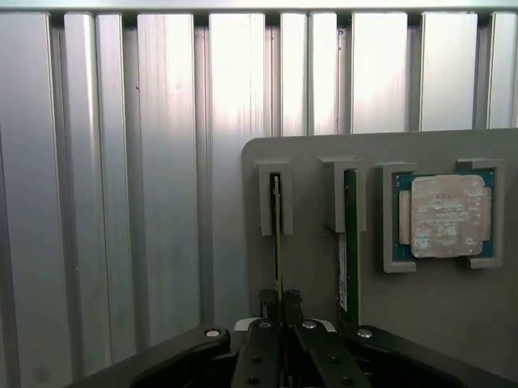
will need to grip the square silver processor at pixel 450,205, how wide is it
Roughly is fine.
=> 42 millimeters
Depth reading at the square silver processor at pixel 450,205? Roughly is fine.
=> 159 millimeters
